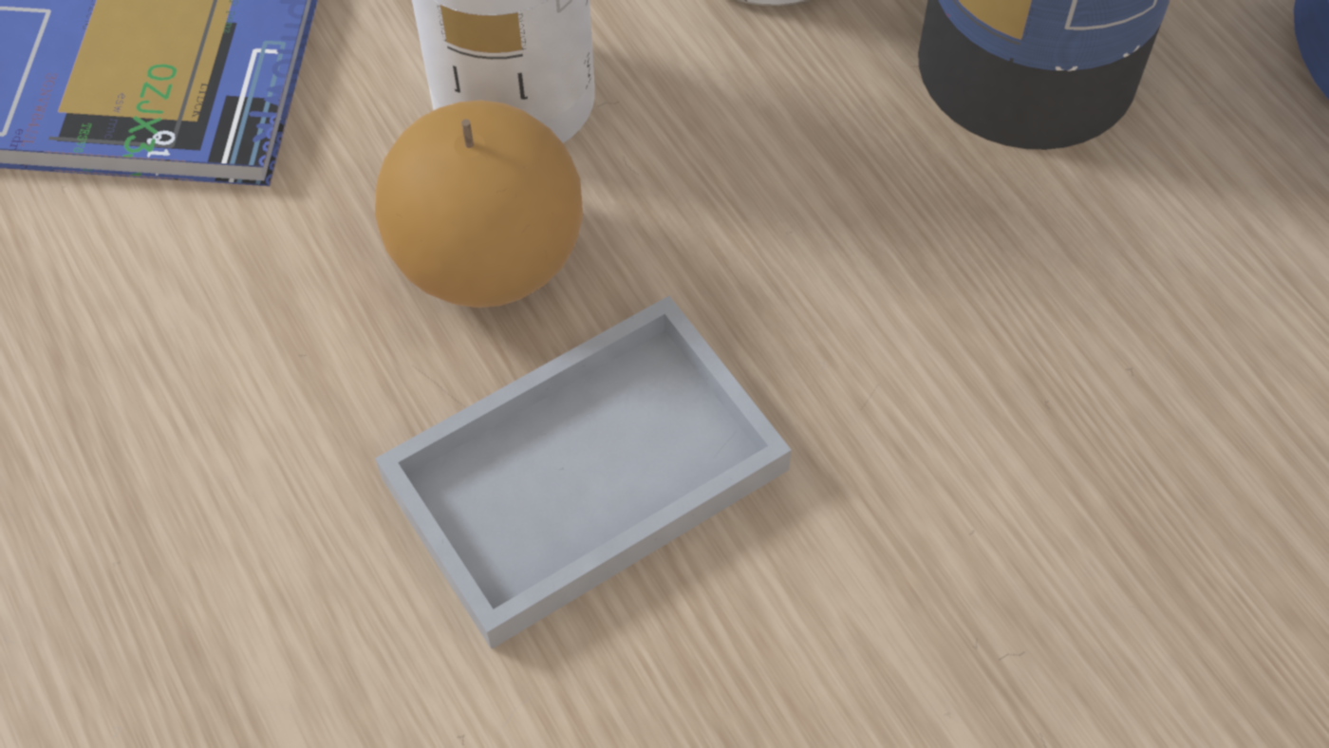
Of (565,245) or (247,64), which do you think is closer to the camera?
(565,245)

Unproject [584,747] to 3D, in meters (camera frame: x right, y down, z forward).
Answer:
(-0.022, 0.102, 0.455)

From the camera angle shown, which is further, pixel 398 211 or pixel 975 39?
pixel 975 39

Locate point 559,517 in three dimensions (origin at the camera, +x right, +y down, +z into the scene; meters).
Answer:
(-0.031, 0.042, 0.487)

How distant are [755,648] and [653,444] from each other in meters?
0.070

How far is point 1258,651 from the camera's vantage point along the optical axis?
46.8 centimetres

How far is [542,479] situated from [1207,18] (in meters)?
0.292

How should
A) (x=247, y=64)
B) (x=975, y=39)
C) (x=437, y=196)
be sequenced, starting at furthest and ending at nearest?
(x=247, y=64), (x=975, y=39), (x=437, y=196)

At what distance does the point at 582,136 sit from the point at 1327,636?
0.918 feet

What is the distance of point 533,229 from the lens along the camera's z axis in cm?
48.8

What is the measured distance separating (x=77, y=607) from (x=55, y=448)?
0.054 metres

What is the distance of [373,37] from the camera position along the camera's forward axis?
0.586 m

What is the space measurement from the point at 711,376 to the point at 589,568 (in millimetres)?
72

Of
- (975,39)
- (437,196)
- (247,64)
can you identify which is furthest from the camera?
(247,64)

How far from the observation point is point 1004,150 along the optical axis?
559 mm

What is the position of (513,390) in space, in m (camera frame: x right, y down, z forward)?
(-0.045, 0.005, 0.498)

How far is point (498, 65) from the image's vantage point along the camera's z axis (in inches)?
20.40

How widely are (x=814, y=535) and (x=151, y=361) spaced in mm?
212

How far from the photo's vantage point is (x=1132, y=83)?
54.8cm

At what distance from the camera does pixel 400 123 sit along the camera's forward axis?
56.6 centimetres

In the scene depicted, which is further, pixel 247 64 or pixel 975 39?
pixel 247 64

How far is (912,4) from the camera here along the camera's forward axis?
0.592m

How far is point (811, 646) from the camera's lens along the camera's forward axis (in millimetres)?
470
